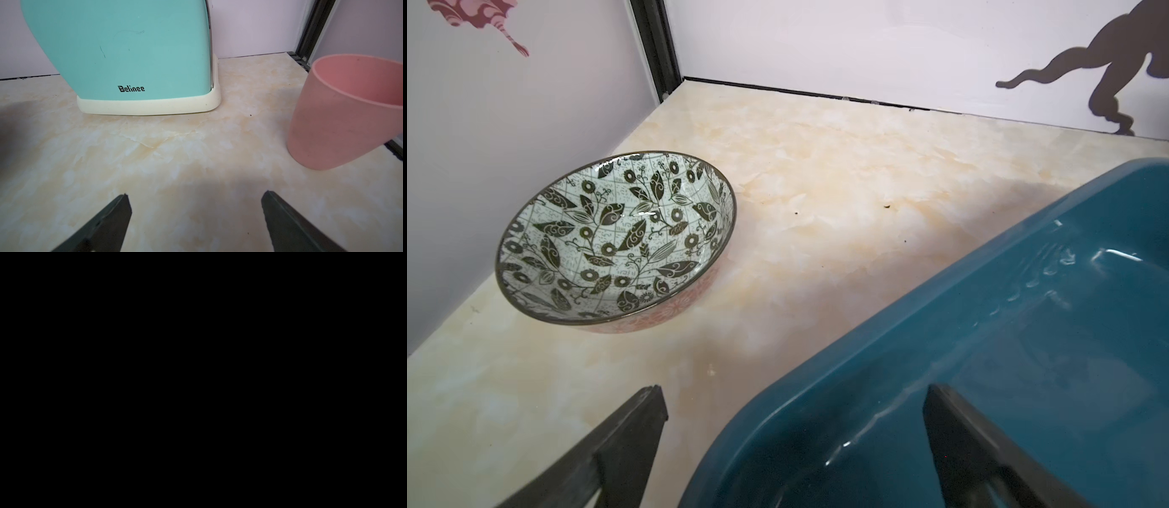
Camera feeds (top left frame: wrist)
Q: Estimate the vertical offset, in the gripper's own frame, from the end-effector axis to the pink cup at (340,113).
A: That's 1.6 in up, gripper frame.
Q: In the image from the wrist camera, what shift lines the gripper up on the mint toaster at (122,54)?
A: That's 4.1 in left and 3.1 in up.
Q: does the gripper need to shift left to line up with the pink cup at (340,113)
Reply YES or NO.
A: NO
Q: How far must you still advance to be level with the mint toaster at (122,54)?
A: Roughly 5.9 in ahead of the tips.
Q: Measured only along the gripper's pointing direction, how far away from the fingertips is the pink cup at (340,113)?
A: 1.7 in along the approach axis.
